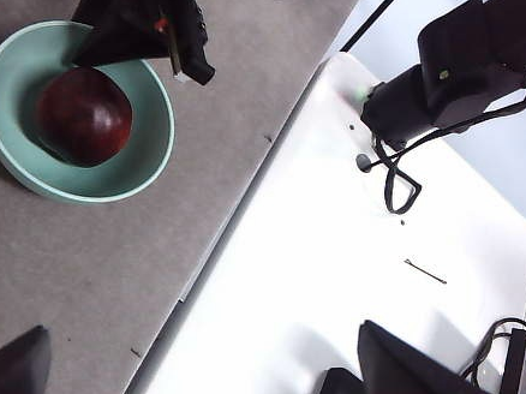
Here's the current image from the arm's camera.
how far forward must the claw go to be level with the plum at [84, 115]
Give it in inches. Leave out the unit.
9.0

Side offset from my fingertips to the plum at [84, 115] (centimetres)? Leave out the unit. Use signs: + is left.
7.5

